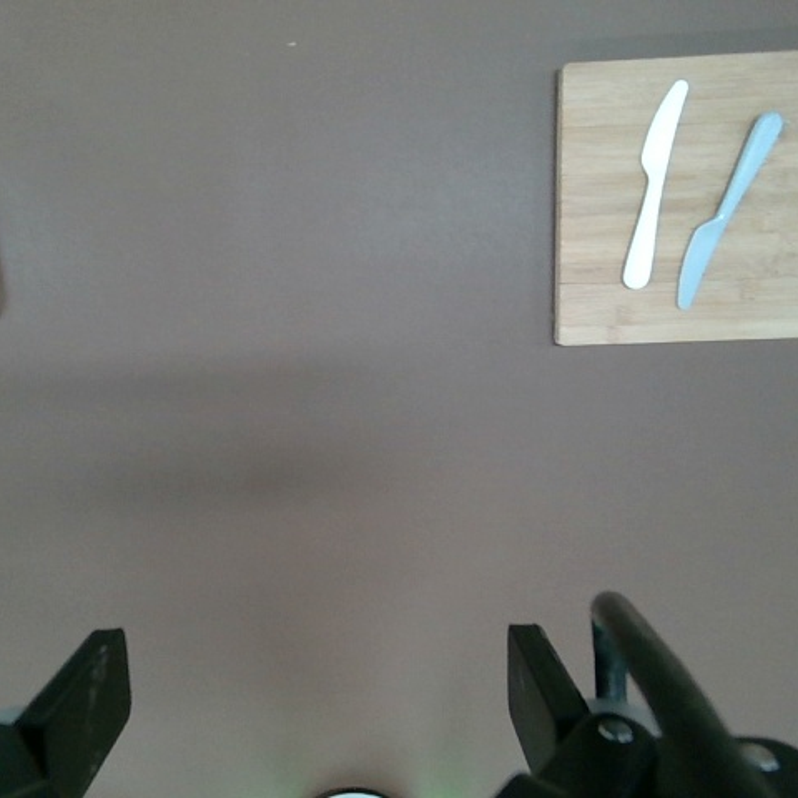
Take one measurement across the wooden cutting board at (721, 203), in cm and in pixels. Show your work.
Physical span ≈ 23.8 cm
Edges: (717, 55), (726, 338)
Span in pixels = sqrt((726 - 717)^2 + (338 - 55)^2) = 283 px
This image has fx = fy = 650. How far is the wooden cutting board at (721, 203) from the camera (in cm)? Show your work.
Distance from the camera = focal length * physical span / span in pixels = 650 * 23.8 / 283 = 54.7 cm
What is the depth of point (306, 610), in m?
0.651
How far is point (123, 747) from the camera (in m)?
0.688
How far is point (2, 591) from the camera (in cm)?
65.7
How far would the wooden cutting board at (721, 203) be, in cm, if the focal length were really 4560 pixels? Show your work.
Distance from the camera = focal length * physical span / span in pixels = 4560 * 23.8 / 283 = 383.5 cm
